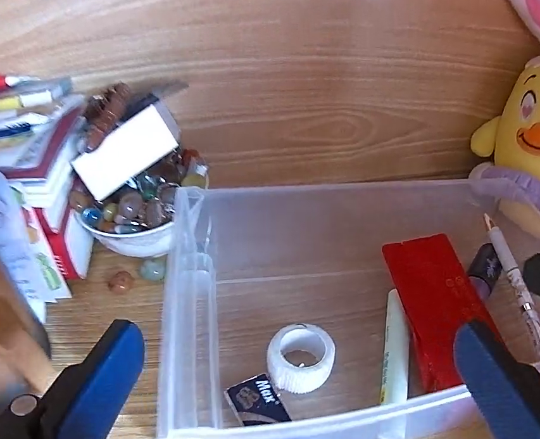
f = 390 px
camera distance: point column 396, row 44 less than point column 91, row 370?
(A) Yes
(B) No
Answer: B
Distance of point column 92, row 198 from the lens?
(A) 0.265 m
(B) 0.911 m
(C) 0.143 m
(D) 0.492 m
Answer: A
Do you think point column 476, row 360 or point column 440, row 19 is closer to the camera?
(A) point column 476, row 360
(B) point column 440, row 19
Answer: A
Work out how far point column 469, row 185 is from the camera's viewpoint.
(A) 0.105 m
(B) 0.271 m
(C) 0.169 m
Answer: B
How far away from the viewer does point column 492, row 97 sit?
(A) 0.357 m
(B) 0.195 m
Answer: A
